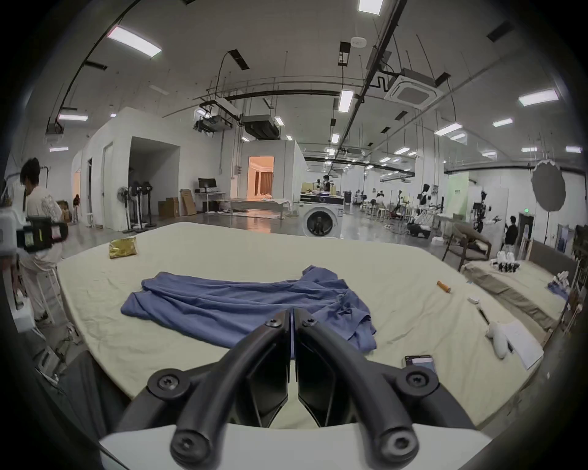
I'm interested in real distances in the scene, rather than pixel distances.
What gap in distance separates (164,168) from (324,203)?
580.0 cm

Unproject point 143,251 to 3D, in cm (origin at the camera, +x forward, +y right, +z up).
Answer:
(66.6, -76.4, -8.1)

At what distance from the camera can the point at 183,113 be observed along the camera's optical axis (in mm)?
5483

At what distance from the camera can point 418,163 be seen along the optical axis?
572.2 cm

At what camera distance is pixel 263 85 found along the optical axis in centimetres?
513.0

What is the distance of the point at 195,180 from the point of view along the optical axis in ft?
18.227

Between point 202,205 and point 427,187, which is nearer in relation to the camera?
point 427,187

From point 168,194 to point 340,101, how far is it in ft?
19.756

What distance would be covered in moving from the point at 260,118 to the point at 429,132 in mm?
6916

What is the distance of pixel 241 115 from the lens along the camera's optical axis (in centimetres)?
539.1

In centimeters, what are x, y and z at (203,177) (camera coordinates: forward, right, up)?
(592.7, -349.6, 224.0)

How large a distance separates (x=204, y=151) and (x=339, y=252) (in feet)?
22.622

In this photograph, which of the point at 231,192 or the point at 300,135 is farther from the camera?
the point at 300,135

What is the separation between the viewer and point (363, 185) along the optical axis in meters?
8.054

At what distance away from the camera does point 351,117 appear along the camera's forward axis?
4920 mm

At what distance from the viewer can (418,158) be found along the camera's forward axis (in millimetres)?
5714

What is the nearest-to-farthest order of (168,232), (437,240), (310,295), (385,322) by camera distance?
1. (385,322)
2. (310,295)
3. (168,232)
4. (437,240)

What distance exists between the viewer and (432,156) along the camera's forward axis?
5223 mm

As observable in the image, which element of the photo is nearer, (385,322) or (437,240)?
(385,322)

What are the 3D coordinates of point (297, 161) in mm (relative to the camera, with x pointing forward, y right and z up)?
(7382, 138, 3317)

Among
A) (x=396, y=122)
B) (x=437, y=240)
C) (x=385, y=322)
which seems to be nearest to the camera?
(x=385, y=322)

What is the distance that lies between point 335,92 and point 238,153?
184.02 inches

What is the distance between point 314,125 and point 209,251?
376.58 inches
